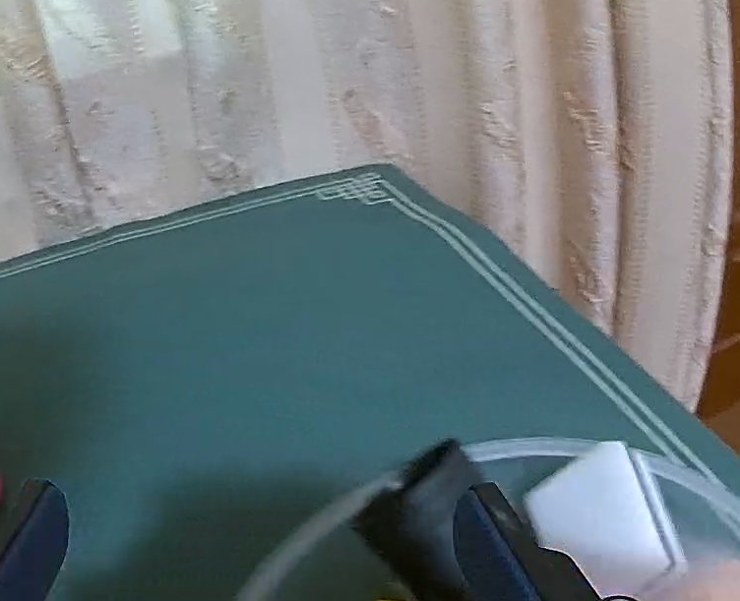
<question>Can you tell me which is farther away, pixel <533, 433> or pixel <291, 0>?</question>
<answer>pixel <291, 0></answer>
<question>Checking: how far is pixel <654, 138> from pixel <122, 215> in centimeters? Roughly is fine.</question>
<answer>62</answer>
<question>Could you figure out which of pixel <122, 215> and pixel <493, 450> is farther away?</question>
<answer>pixel <122, 215></answer>
